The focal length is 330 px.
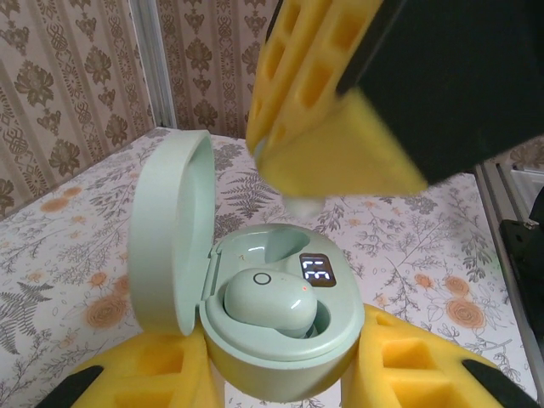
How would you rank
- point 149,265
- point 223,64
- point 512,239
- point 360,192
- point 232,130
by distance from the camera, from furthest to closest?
point 232,130 → point 223,64 → point 512,239 → point 360,192 → point 149,265

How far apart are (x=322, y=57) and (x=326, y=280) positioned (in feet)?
0.173

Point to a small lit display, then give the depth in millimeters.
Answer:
(317, 270), 88 millimeters

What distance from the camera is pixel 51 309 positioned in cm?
36.9

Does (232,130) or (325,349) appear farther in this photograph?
(232,130)

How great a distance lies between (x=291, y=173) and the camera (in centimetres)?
8.2

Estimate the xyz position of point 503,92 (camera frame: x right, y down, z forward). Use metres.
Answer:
(0.044, -0.022, 0.063)

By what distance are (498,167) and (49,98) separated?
0.845m

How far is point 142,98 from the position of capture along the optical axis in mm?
793

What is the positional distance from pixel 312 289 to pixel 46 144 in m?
0.675

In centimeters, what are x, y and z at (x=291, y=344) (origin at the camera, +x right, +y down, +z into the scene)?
(0.3, 2.8, 6.5)

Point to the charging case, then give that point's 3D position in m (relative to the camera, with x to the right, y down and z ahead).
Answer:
(254, 357), at (-0.004, 0.030, 0.065)

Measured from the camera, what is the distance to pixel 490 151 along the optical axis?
0.072m

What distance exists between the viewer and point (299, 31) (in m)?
0.084

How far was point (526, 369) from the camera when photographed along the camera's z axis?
315mm

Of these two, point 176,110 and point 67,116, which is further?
point 176,110

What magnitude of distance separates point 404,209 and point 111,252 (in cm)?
43.8

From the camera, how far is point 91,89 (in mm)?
655

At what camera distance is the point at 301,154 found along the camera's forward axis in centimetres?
7.4
